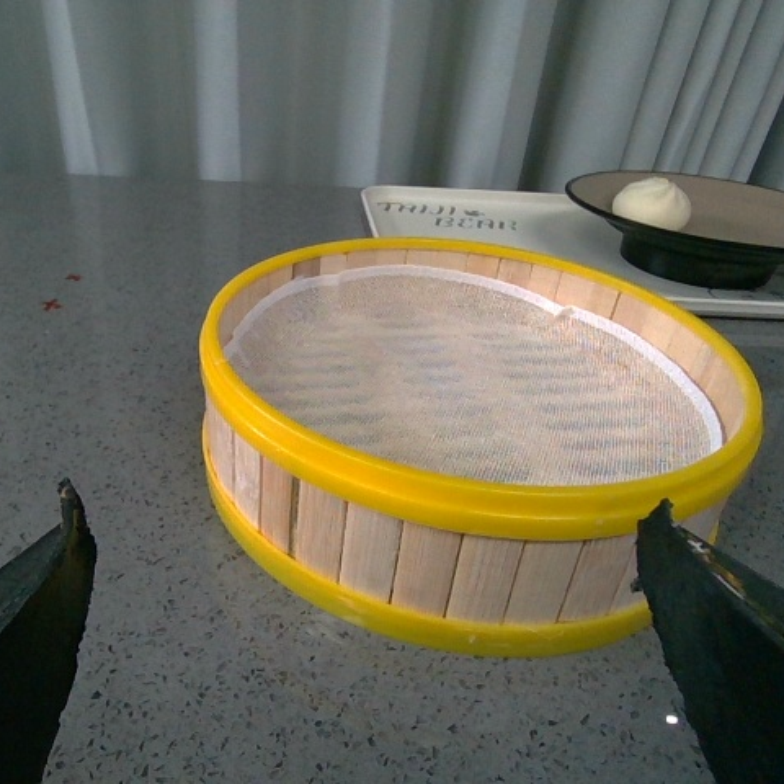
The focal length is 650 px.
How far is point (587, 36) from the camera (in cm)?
64.1
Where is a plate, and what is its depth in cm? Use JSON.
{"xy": [747, 229], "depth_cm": 52.7}
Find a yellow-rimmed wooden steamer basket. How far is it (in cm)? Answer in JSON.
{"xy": [471, 564], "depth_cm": 19.0}
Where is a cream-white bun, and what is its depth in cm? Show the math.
Location: (655, 203)
Edge pixels: (619, 191), (690, 209)
Size in pixels = sqrt((690 - 619)^2 + (209 - 191)^2) = 73 px
Physical size ≈ 5.5 cm
Depth = focal length * physical size / size in pixels = 650 * 5.5 / 73 = 49.0 cm
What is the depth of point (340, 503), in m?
0.196
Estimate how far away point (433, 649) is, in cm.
21.0
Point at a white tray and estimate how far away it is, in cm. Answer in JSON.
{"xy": [533, 221], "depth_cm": 65.2}
